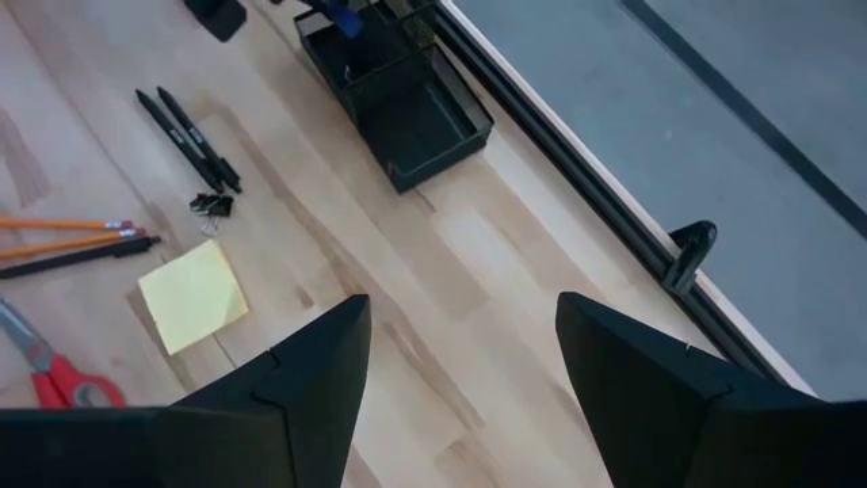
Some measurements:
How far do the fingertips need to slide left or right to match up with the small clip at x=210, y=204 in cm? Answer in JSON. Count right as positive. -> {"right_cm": -22.1}
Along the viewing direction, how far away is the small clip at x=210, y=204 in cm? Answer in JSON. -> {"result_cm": 41.5}
